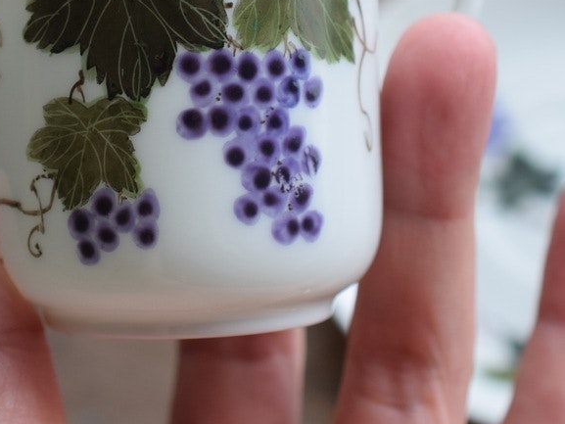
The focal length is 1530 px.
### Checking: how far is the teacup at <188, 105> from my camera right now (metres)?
0.23 metres or so.

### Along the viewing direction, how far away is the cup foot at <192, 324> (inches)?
I'd say 9 inches.

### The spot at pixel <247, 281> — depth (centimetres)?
About 23 centimetres from the camera.

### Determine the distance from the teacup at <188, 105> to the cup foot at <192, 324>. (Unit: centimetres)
The distance is about 4 centimetres.

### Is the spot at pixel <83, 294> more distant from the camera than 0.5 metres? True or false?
false

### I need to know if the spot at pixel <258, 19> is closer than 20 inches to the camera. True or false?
true

